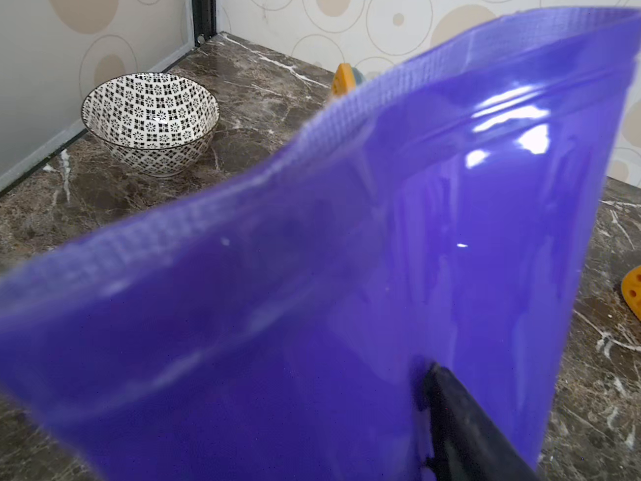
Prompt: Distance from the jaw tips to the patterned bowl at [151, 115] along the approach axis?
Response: About 29.6 centimetres.

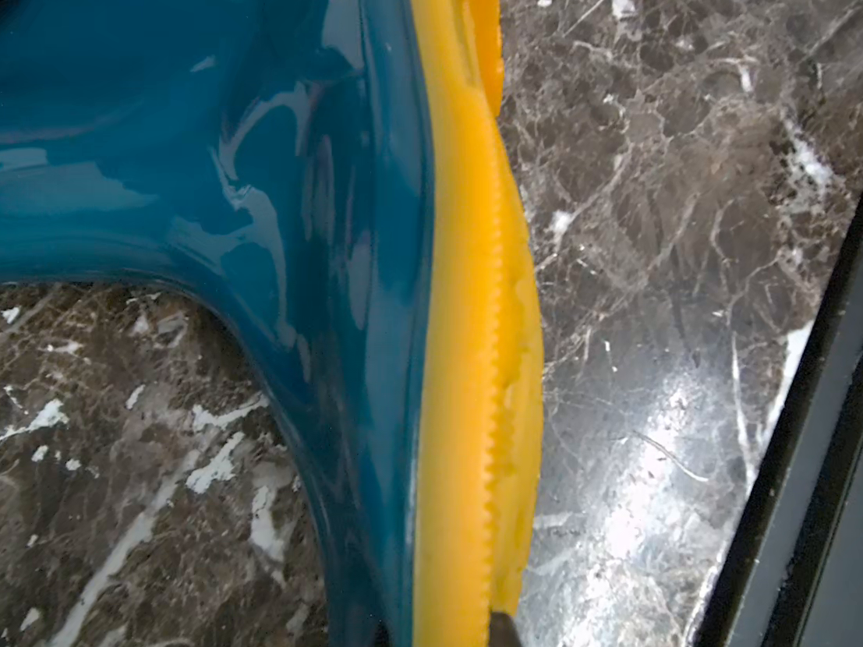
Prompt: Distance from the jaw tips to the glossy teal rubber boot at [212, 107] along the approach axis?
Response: About 10.5 centimetres.

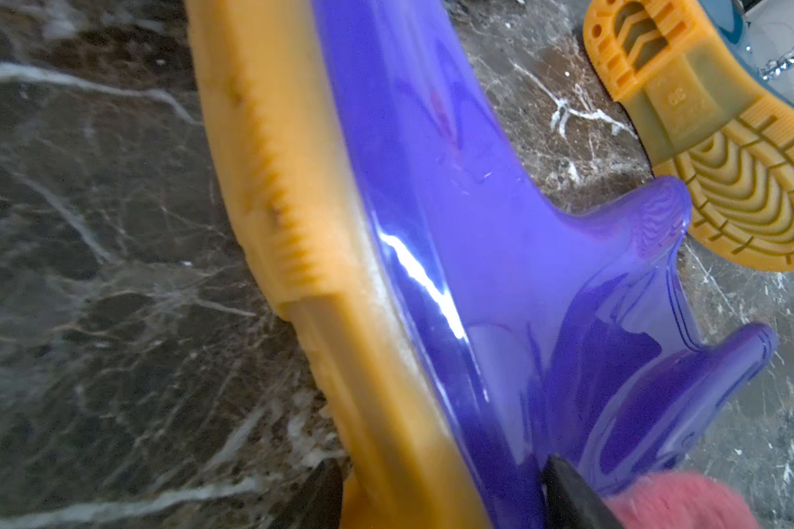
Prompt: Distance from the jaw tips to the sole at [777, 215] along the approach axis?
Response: About 16.2 centimetres.

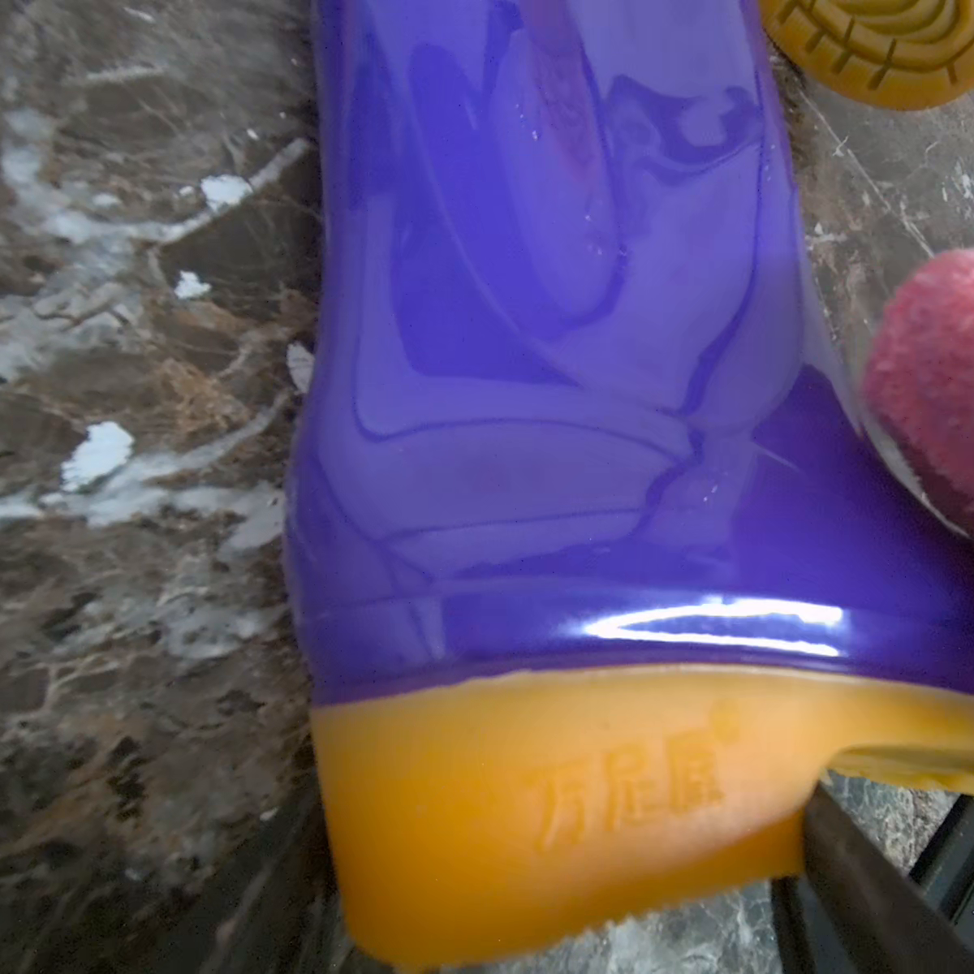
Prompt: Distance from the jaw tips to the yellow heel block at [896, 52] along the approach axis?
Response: About 24.4 centimetres.

